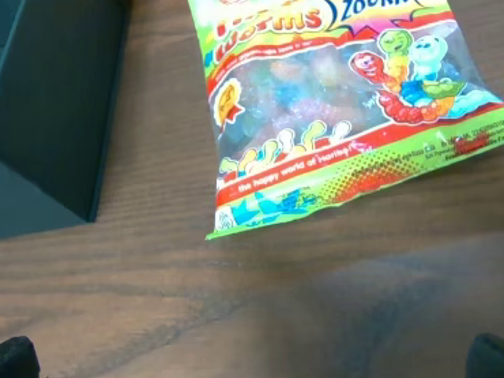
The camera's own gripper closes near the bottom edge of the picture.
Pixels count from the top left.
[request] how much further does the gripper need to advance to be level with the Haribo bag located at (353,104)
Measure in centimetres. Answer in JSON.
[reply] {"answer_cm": 13.4}
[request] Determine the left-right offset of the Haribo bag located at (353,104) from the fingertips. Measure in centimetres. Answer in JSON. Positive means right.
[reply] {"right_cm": 4.9}
